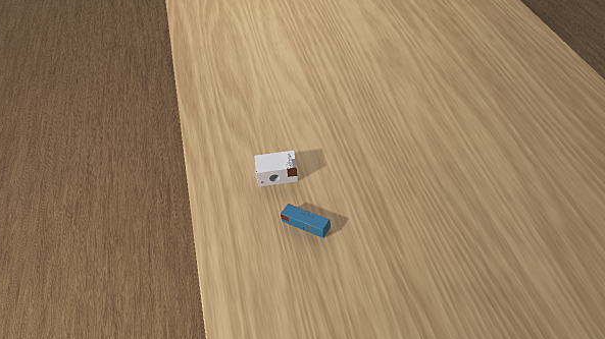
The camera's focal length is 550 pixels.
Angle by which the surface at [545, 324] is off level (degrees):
0 degrees
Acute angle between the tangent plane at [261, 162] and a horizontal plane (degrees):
0 degrees
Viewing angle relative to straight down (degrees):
44 degrees
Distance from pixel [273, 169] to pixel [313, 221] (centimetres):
12.2 cm
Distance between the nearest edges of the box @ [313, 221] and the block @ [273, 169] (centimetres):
6.3 cm
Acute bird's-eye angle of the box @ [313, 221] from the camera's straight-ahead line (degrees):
56 degrees
